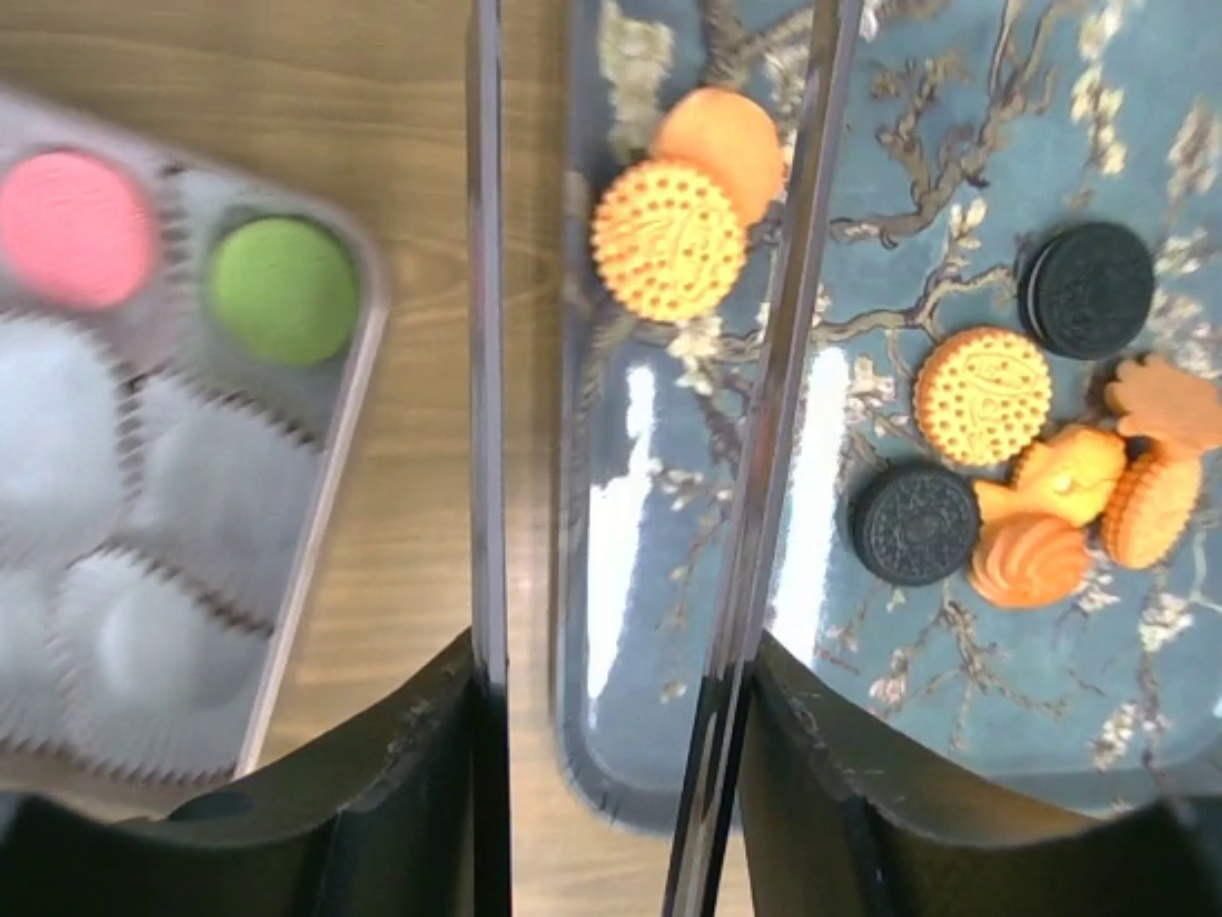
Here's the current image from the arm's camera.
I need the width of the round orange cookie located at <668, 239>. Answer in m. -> ~0.045 metres
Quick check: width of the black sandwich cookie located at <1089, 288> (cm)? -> ~4.7 centimetres
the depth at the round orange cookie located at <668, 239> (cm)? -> ~26.5 centimetres
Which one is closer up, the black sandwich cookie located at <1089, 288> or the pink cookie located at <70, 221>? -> The pink cookie
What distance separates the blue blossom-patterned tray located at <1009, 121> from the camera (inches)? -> ~11.4 inches
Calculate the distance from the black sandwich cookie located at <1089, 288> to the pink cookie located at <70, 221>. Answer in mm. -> ~321 millimetres
